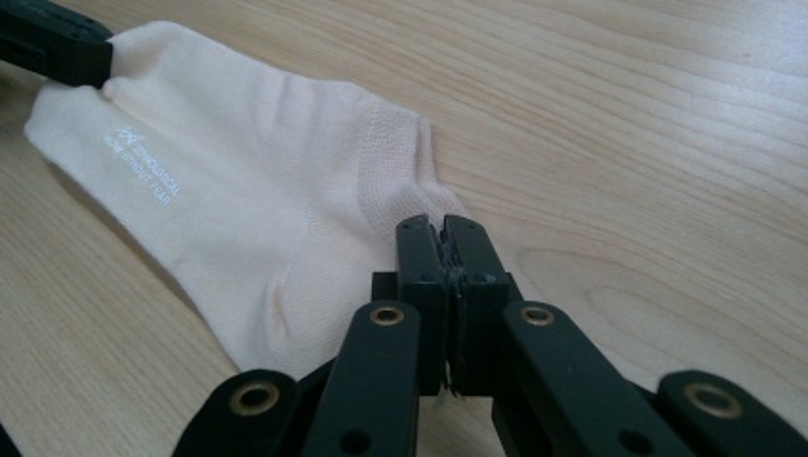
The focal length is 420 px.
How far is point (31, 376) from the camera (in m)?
0.124
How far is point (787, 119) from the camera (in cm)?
13.6
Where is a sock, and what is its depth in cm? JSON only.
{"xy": [256, 166], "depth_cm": 14.1}
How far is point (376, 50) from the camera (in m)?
0.180
